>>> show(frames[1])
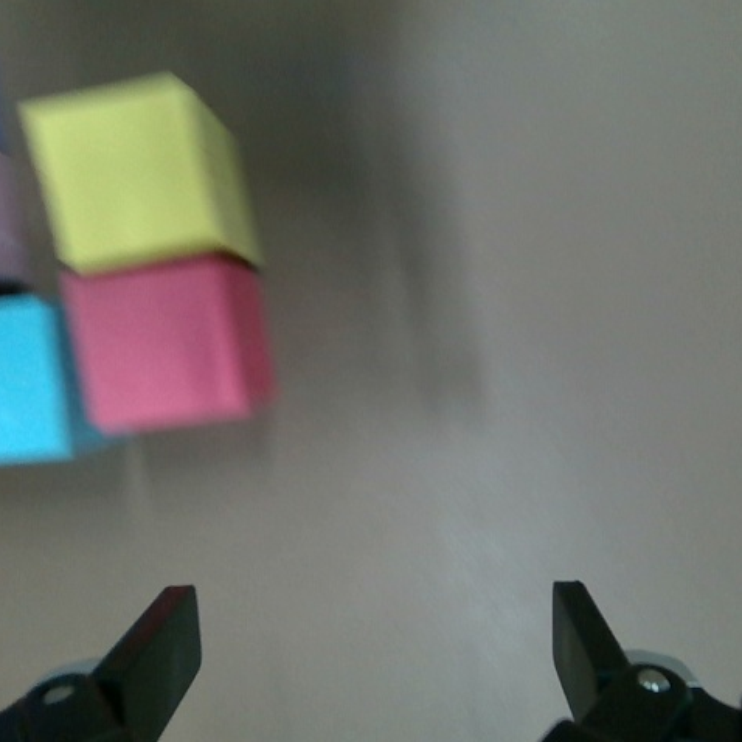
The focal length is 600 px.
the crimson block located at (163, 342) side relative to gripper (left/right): left
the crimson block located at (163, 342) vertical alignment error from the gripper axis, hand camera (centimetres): up by 6.2
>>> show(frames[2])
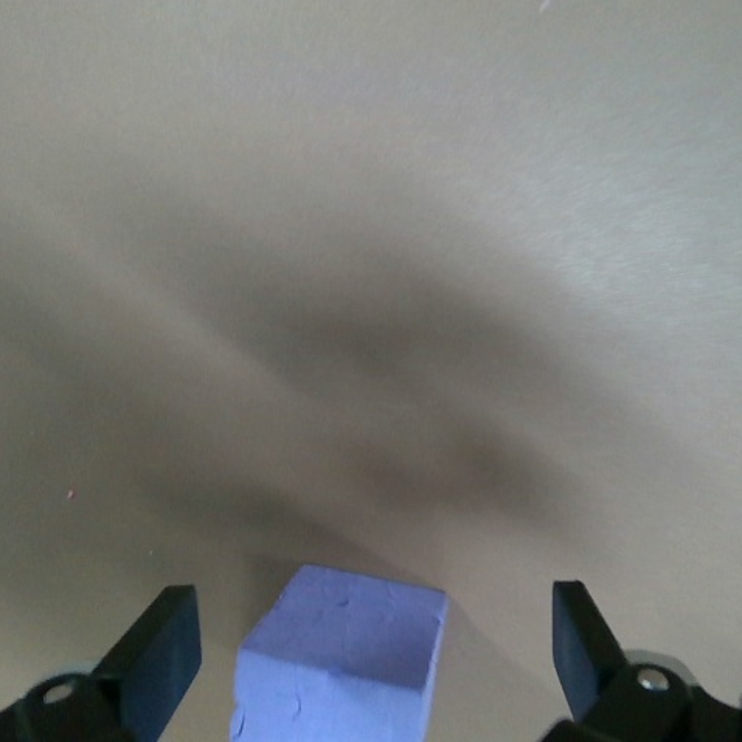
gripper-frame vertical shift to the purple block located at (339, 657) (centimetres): down by 3.2
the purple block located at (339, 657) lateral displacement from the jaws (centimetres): left by 1.3
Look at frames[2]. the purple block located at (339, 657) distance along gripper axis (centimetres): 1.9
